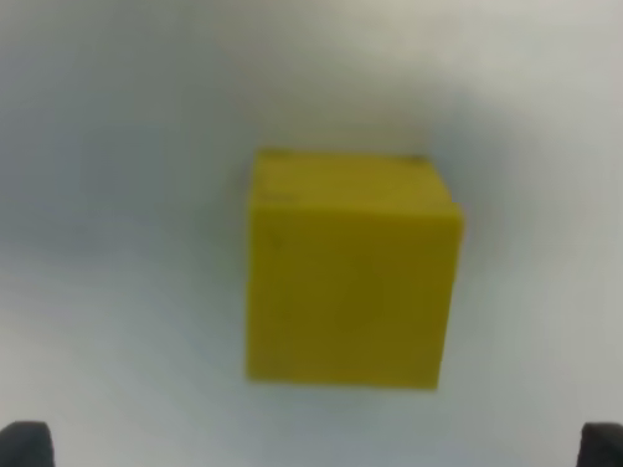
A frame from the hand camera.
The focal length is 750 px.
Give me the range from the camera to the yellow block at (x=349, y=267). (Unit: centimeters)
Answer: Looks like 13.6 centimeters.
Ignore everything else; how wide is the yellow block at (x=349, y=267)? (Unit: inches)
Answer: 1.5 inches
